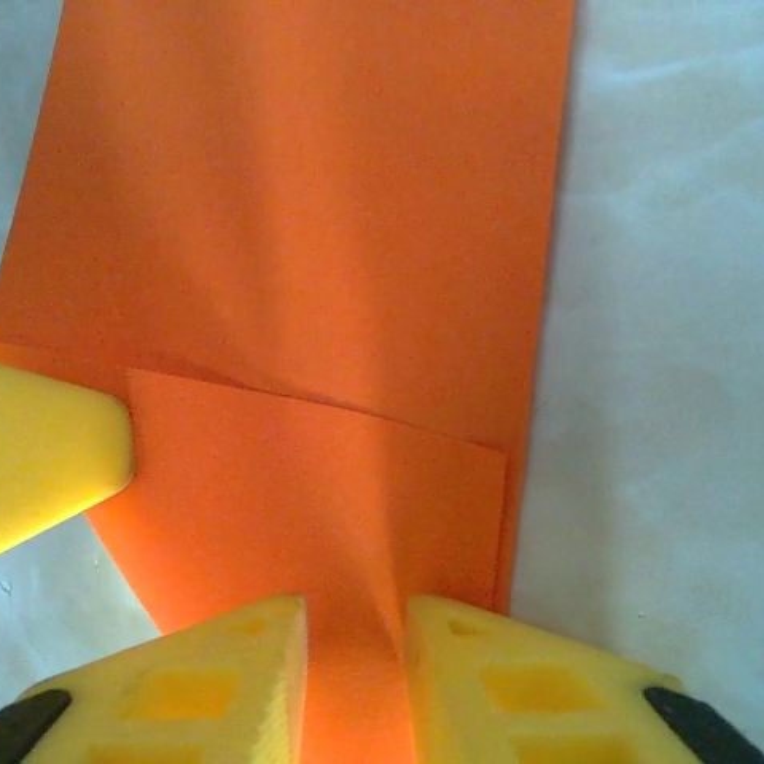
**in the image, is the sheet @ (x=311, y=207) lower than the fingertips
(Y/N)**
N

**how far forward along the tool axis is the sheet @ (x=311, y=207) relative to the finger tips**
around 3.2 cm

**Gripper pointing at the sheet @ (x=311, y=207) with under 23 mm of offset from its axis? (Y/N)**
N

